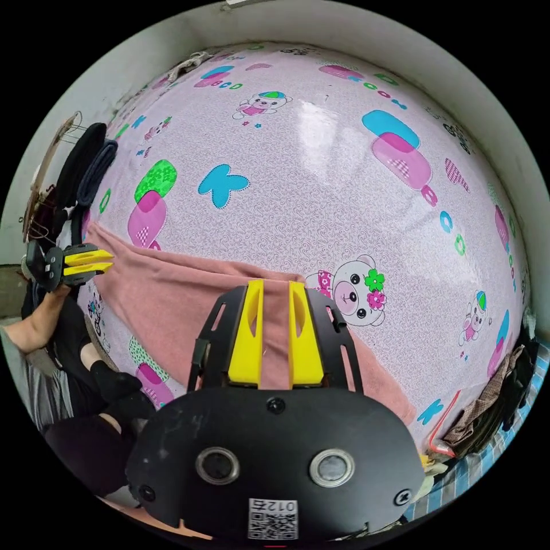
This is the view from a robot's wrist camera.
i need the depth for the spot at pixel (238, 278)
Measure in millimetres.
239
How much distance lies between the spot at pixel (187, 345) and the spot at pixel (312, 195), point to point in millimetres?
354
Give an estimate of the distance between the spot at pixel (189, 216) and the spot at pixel (348, 270). Measure in millimetres.
310
Looking at this photo, what's the depth of the spot at pixel (348, 270) in millimetres?
243
What is the distance between the camera and the spot at pixel (312, 195) in millimetres?
248
How far off is the spot at pixel (189, 216) from whoever took this picture in millimetres?
279
